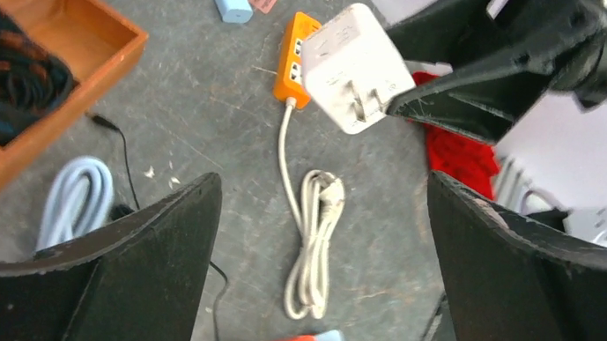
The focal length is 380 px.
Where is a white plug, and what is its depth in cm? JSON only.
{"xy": [356, 73], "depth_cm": 22.6}
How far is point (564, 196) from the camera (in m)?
0.815
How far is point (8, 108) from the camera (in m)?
0.271
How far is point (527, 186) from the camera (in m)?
0.826
